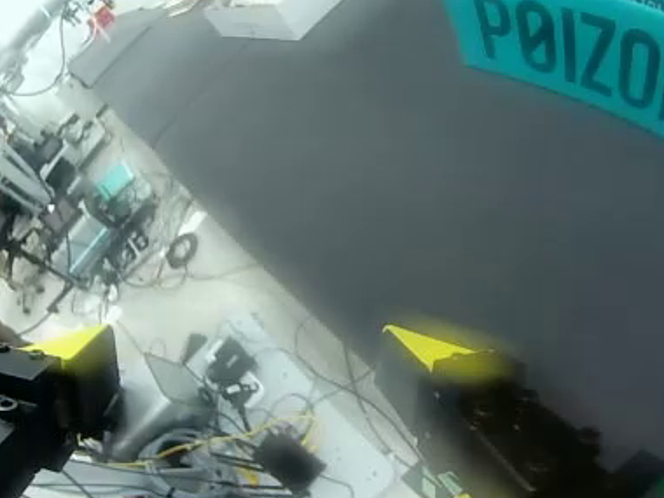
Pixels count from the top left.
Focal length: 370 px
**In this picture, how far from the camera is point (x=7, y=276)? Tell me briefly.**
I'd estimate 246.8 cm.

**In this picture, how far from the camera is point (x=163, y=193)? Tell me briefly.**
I'd estimate 203.8 cm.

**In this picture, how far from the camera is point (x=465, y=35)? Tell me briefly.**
I'd estimate 42.0 cm.

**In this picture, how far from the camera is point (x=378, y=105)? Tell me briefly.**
I'd estimate 51.2 cm.

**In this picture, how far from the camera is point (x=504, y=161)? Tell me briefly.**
I'd estimate 38.7 cm.

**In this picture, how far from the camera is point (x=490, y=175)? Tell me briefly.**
I'd estimate 38.9 cm.

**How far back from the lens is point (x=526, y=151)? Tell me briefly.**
Approximately 37.9 cm.

